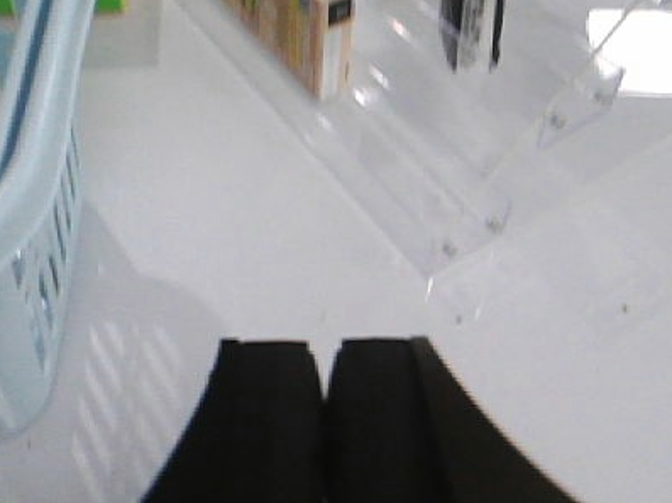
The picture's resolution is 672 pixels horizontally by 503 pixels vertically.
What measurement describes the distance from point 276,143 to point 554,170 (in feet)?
0.55

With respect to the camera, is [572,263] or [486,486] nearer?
[486,486]

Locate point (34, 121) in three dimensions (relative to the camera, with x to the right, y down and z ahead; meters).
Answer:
(-0.094, -0.041, 0.256)

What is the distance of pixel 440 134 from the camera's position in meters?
0.52

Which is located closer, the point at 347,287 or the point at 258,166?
the point at 347,287

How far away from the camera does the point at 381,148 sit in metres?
0.51

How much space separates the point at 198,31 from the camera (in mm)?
558

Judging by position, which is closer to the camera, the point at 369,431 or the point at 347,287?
the point at 369,431

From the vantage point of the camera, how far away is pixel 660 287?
461mm

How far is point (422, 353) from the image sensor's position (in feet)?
0.37

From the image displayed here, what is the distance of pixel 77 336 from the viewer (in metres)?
0.42

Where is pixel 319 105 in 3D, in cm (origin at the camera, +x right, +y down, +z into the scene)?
(-1.1, -9.2, 52.1)

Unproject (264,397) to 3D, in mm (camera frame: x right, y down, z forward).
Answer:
(-8, 17, 100)

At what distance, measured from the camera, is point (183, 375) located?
0.41 meters

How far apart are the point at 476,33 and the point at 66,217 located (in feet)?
0.73

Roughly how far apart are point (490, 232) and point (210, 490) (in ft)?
1.31

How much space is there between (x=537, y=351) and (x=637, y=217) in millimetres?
112

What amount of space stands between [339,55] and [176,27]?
5.18 inches

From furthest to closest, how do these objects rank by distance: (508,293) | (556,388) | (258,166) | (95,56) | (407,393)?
(95,56) → (258,166) → (508,293) → (556,388) → (407,393)

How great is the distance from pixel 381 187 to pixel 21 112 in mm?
259

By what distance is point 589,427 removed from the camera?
0.41 metres

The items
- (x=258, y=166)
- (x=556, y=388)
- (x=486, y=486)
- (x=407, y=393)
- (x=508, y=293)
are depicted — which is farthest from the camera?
(x=258, y=166)

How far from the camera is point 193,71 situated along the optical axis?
1.755ft
